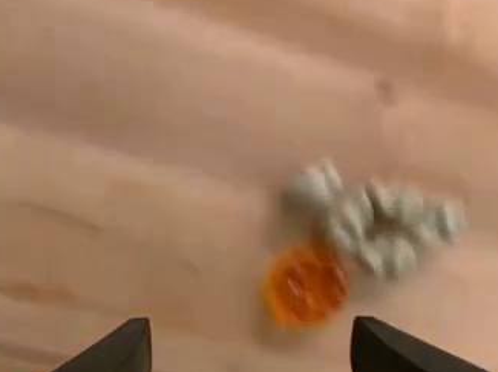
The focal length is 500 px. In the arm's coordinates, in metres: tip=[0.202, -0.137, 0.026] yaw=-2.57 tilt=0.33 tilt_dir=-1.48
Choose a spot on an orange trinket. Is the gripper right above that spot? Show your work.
Orange trinket: at (305, 285)
Spot straight below the gripper: (228, 306)
Gap right in the image ≈ 0.023 m
Gap up in the image ≈ 0.006 m
Image right, in the arm's axes = (cos(yaw), sin(yaw)) = (cos(-2.57), sin(-2.57)) = (-0.841, -0.541)
Image up, in the arm's axes = (-sin(yaw), cos(yaw)) = (0.541, -0.841)
Move = gap right * image right + gap up * image up = 0.023 * (-0.841, -0.541) + 0.006 * (0.541, -0.841) = (-0.016, -0.017) m
New position = tip + move = (0.202, -0.137) + (-0.016, -0.017) = (0.186, -0.154) m
Length of the move = sqrt((-0.016)^2 + (-0.017)^2) = 0.023 m
Lined up (within 0.02 m)? 0.023 >= 0.02, so no
